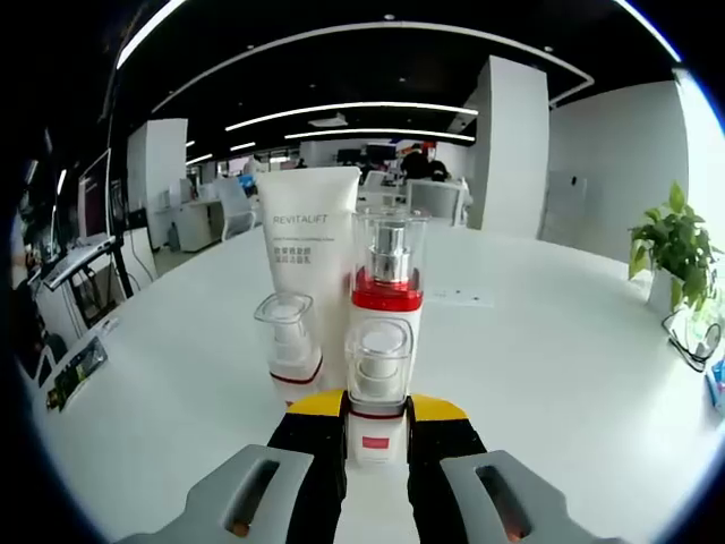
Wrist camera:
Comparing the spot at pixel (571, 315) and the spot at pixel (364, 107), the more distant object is the spot at pixel (364, 107).
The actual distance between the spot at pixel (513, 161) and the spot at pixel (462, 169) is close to 3.21 m.
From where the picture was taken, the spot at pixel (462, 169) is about 4.85 m away.
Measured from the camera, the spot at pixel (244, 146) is 4.35 m away.
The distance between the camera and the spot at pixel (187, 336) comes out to 0.25 m.
